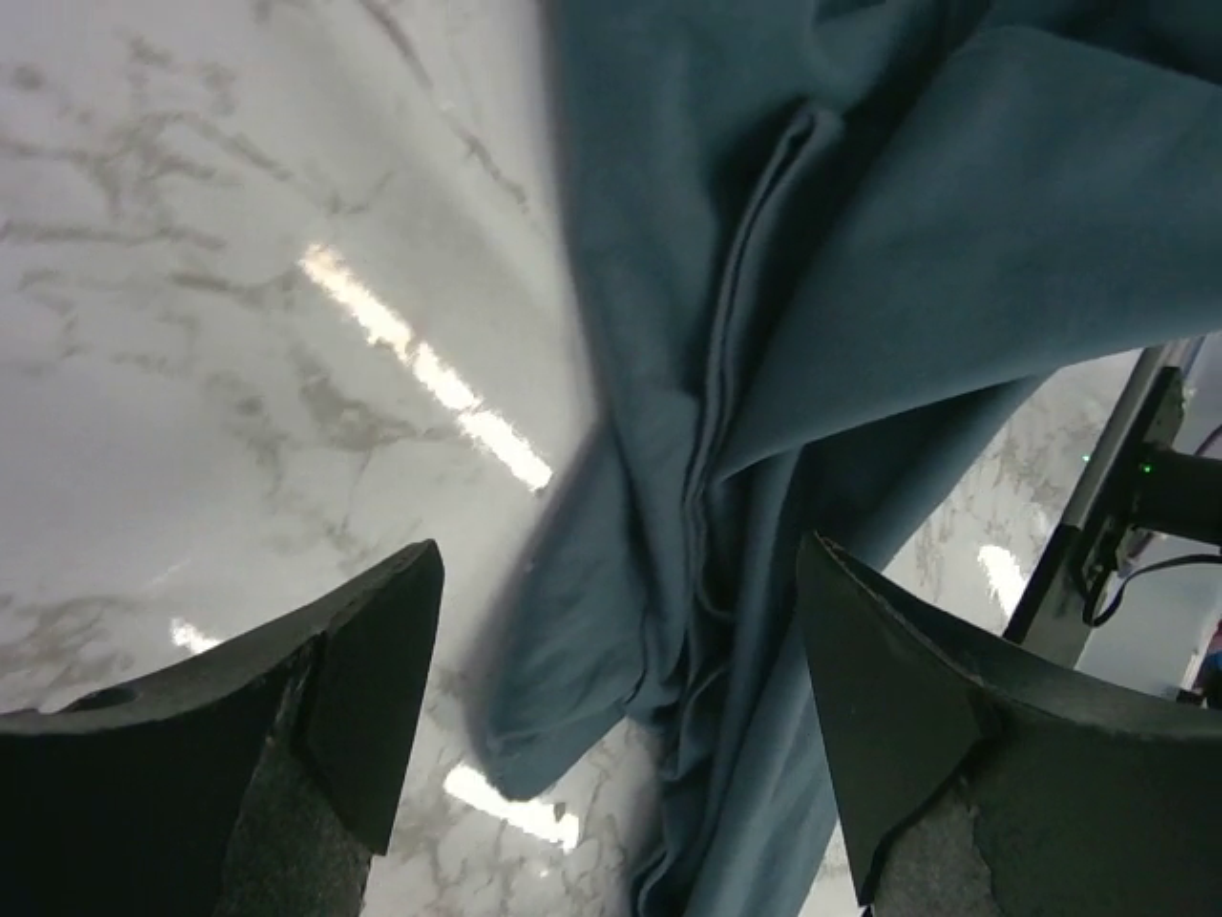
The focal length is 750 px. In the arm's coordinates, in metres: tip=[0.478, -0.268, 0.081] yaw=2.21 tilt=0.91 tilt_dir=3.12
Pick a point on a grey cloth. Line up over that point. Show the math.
Grey cloth: pixel (854, 214)
Going straight down, the gripper lands at: (456, 487)
Error right in the picture ≈ 0.114 m
Error up in the picture ≈ 0.075 m
Picture right, in the arm's axes = (cos(yaw), sin(yaw)) = (cos(2.21), sin(2.21)) = (-0.597, 0.803)
Picture up, in the arm's axes = (-sin(yaw), cos(yaw)) = (-0.803, -0.597)
Move = error right × picture right + error up × picture up = 0.114 × (-0.597, 0.803) + 0.075 × (-0.803, -0.597) = (-0.128, 0.047) m
Target = tip + move = (0.478, -0.268) + (-0.128, 0.047) = (0.350, -0.221) m
Distance to move = √((-0.128)² + 0.047²) = 0.136 m
Lined up before moving (within 0.02 m)? 0.136 ≥ 0.02, so no
